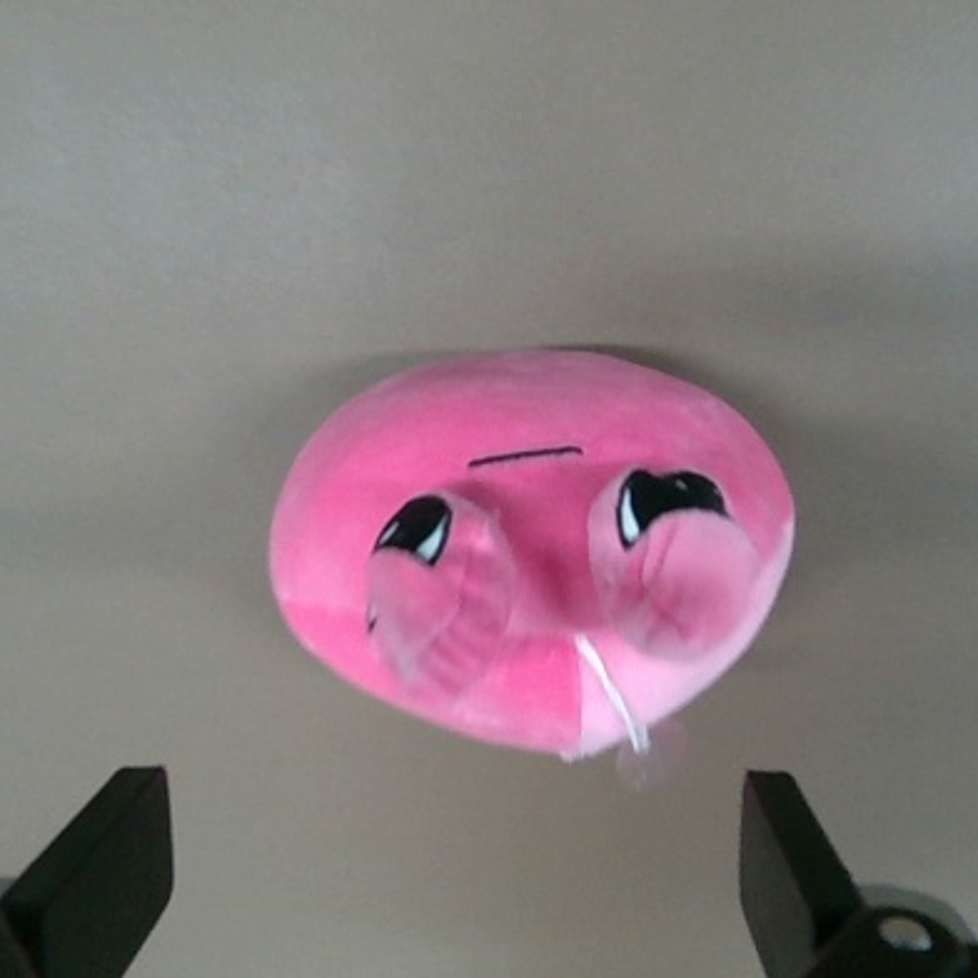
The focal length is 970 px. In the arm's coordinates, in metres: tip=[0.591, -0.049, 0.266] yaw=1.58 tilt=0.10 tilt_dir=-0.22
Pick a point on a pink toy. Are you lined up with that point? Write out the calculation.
Pink toy: pixel (535, 545)
Spot straight below the gripper: (487, 618)
Offset right in the image: about 0.013 m
Offset up in the image: about 0.015 m
Image right, in the arm's axes = (cos(yaw), sin(yaw)) = (cos(1.58), sin(1.58)) = (-0.009, 1.000)
Image up, in the arm's axes = (-sin(yaw), cos(yaw)) = (-1.000, -0.009)
Move = offset right * image right + offset up * image up = 0.013 * (-0.009, 1.000) + 0.015 * (-1.000, -0.009) = (-0.015, 0.013) m
Target = tip + move = (0.591, -0.049) + (-0.015, 0.013) = (0.576, -0.036) m
Distance to move = sqrt((-0.015)^2 + 0.013^2) = 0.01985 m
Lined up (within 0.02 m)? 0.01985 < 0.02, so yes
